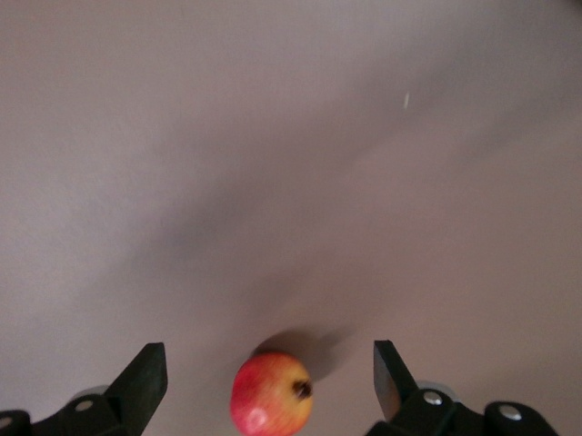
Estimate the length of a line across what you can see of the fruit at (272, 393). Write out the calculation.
Actual size ≈ 7.3 cm
Edge pixels: (232, 393), (311, 393)
Size in pixels = 311 - 232 = 79 px
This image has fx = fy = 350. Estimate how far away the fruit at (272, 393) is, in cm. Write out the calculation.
Depth = focal length · actual size / size in pixels = 350 · 7.3 / 79 = 32.3 cm
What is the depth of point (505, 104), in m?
0.260
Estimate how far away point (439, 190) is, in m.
0.288
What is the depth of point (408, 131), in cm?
26.9
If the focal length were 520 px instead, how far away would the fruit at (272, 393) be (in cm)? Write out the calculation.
Depth = focal length · actual size / size in pixels = 520 · 7.3 / 79 = 48.1 cm
